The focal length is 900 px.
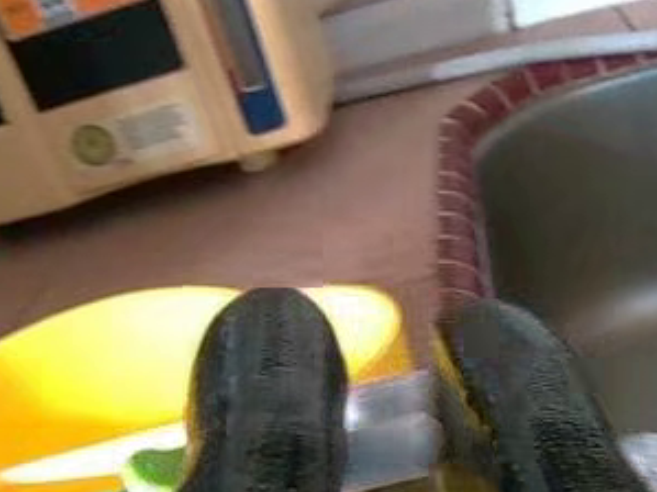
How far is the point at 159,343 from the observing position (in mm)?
210

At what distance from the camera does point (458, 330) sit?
94 mm

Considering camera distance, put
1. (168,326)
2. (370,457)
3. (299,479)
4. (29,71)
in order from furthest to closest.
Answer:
(29,71) > (168,326) > (370,457) > (299,479)

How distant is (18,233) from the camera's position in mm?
451

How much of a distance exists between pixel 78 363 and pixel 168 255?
0.546 ft

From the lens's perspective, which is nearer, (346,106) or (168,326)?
(168,326)

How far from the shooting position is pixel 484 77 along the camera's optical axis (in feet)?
1.542

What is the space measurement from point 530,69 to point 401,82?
68mm

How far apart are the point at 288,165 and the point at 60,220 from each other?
121mm

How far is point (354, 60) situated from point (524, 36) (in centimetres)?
10.0

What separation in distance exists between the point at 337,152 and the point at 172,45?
3.77 inches

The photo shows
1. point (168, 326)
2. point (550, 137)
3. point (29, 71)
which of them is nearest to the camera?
point (168, 326)

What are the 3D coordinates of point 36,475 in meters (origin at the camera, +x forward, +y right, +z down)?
(0.207, -0.070, 0.055)

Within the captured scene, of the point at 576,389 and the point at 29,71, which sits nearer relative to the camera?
the point at 576,389

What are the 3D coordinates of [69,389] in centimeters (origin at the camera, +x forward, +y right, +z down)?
(21.6, -6.4, 3.6)

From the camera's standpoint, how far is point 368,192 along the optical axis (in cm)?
38.5

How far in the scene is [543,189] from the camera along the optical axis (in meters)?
0.449

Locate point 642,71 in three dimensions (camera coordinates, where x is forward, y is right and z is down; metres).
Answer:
(0.444, 0.156, -0.086)

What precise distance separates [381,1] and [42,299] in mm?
271

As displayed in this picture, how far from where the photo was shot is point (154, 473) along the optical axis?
0.470 feet

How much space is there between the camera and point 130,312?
21.1 centimetres

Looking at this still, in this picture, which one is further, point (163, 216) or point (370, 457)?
point (163, 216)

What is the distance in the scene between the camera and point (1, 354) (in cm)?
21.5
